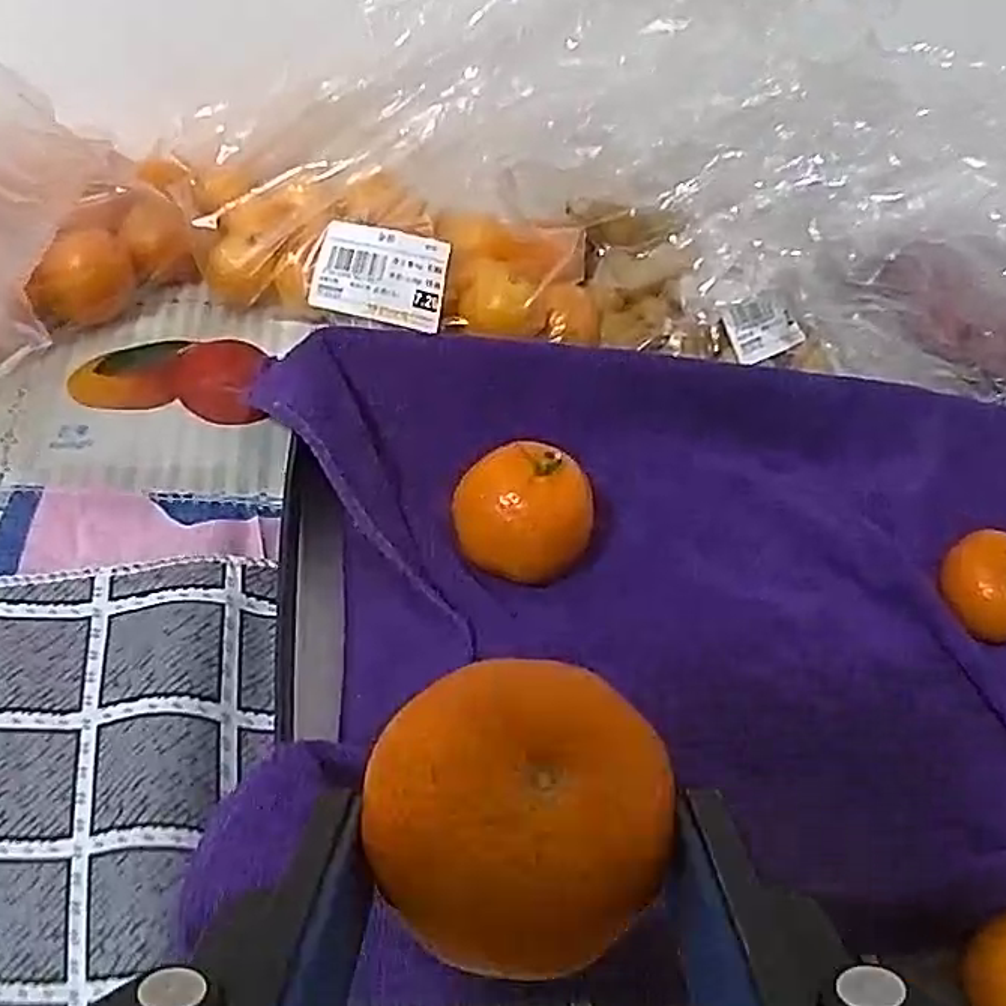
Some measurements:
What does the tangerine at (520, 795) measure across? Report lengths in cm.
About 3.8 cm
Not the pixel distance, the real one: how far is the tangerine at (520, 795) from the purple towel at (912, 774)? Report lengths in cm.
About 21.5 cm
Quick one: depth of the tangerine at (520, 795)? Report lengths in cm.
About 10.1 cm
